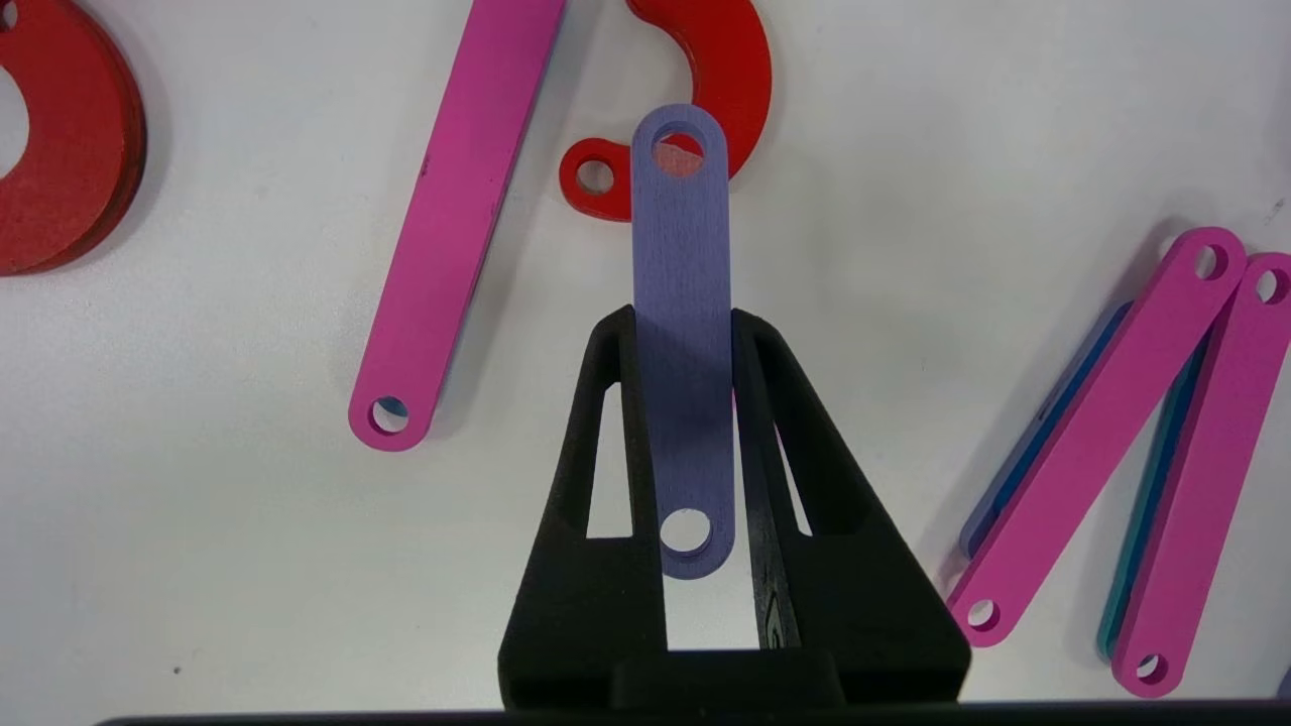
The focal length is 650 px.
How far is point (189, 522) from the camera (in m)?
0.168
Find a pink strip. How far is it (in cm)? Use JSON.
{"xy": [453, 212], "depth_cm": 15.5}
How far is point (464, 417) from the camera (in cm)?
17.1
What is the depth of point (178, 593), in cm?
17.0
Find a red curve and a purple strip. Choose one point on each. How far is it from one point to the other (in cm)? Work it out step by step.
Red curve: at (731, 70), depth ≈ 16.3 cm
Purple strip: at (681, 301), depth ≈ 12.0 cm
Offset across the image ≈ 6.4 cm
Depth offset = 16.3 - 12.0 = 4.3 cm
Straight-line distance = sqrt(offset across the image^2 + depth offset^2) = sqrt(6.4^2 + 4.3^2) = 7.7 cm
